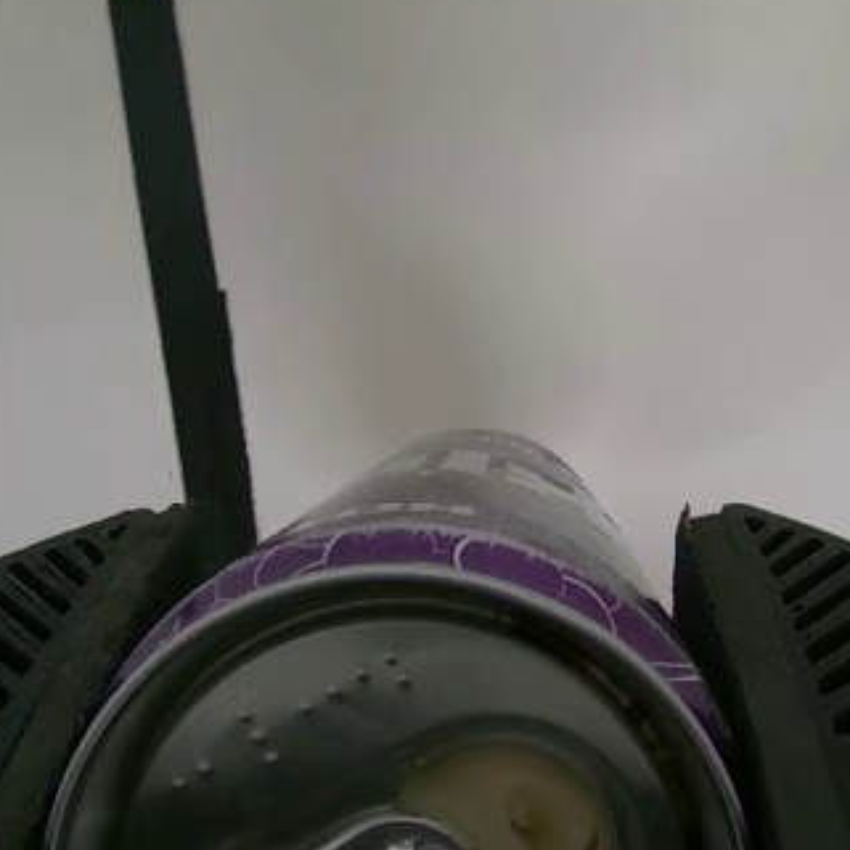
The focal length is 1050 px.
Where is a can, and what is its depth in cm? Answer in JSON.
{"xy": [395, 840], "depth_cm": 7.5}
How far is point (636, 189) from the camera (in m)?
0.279
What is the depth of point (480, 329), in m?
0.281
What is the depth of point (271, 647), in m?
0.082
